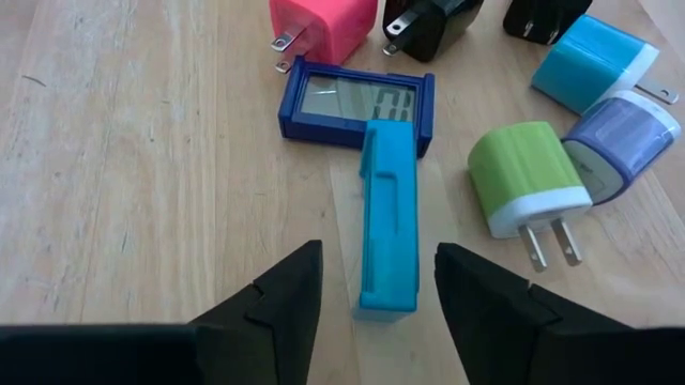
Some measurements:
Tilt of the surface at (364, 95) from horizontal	1°
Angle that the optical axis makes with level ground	65°
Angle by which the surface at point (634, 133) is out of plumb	83°
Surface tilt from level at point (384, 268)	2°
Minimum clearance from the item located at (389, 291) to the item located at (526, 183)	2.9 centimetres
